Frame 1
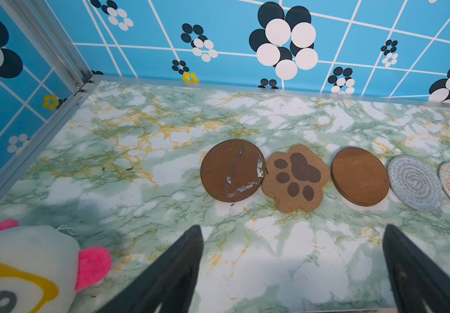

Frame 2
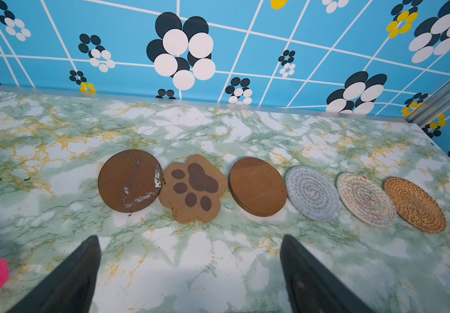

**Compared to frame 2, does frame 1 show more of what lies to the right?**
no

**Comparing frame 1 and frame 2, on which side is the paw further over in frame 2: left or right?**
left

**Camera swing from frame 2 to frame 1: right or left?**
left

